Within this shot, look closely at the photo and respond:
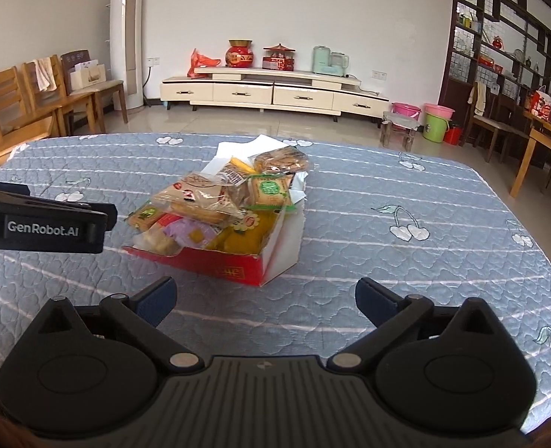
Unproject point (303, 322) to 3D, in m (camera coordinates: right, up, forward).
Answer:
(0.026, -0.091, 0.249)

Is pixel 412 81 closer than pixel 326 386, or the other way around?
pixel 326 386

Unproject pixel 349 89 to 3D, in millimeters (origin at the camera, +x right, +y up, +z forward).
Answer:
(812, 1462, 2722)

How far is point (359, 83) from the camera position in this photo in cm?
259.0

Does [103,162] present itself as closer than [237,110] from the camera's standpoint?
Yes

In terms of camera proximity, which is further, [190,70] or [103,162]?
[190,70]

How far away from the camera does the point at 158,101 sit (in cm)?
290.7

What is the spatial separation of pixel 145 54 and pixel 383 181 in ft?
10.718

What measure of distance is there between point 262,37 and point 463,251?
2.951 meters

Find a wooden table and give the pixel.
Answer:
[526, 163]

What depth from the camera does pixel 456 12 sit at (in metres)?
2.019

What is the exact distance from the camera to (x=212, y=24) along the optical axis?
7.813 feet

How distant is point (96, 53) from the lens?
2052 millimetres

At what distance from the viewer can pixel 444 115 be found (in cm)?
257.0

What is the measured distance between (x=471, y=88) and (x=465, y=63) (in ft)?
1.131

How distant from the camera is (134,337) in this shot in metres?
0.063

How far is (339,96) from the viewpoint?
262.2cm

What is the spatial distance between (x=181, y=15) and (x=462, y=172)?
3126 mm
